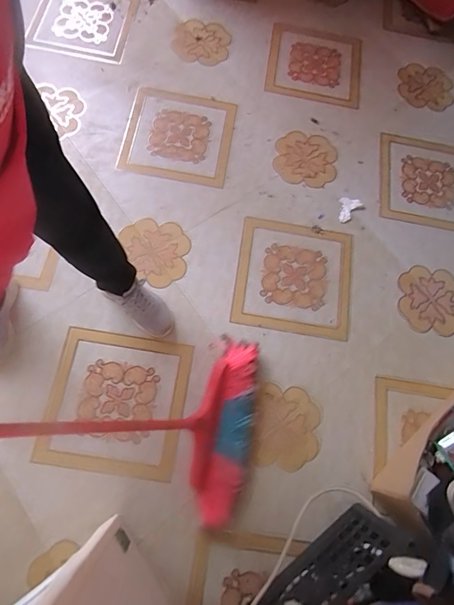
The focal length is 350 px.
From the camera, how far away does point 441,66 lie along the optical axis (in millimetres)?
1105

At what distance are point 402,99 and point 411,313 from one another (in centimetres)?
74.3

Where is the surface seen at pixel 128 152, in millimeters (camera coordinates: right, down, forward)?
(-316, -482, 1117)

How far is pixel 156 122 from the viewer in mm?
1142

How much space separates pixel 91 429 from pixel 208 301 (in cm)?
47.7

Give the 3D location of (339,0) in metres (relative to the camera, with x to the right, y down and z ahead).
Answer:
(0.382, -1.025, 1.179)

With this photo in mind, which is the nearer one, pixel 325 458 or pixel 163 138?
pixel 325 458

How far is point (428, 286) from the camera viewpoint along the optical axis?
102.6cm

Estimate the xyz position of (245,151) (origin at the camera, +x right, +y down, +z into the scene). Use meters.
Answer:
(0.059, -0.492, 1.137)

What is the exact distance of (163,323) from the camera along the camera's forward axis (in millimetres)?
936

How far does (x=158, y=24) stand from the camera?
1259 millimetres

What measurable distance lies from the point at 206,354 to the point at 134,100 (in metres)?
0.880

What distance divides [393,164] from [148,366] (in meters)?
0.984

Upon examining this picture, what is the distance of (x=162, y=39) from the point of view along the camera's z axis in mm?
1254

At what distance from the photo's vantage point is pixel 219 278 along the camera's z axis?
1.010m

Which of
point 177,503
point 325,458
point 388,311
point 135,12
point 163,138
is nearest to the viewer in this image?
point 177,503

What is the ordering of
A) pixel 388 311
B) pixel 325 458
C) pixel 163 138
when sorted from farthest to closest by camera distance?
pixel 163 138, pixel 388 311, pixel 325 458

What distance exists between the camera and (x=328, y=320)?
98.5 centimetres

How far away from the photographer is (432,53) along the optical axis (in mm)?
1094

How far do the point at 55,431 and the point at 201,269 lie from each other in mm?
585

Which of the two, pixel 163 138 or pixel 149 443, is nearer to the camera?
pixel 149 443

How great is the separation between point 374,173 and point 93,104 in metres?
0.937
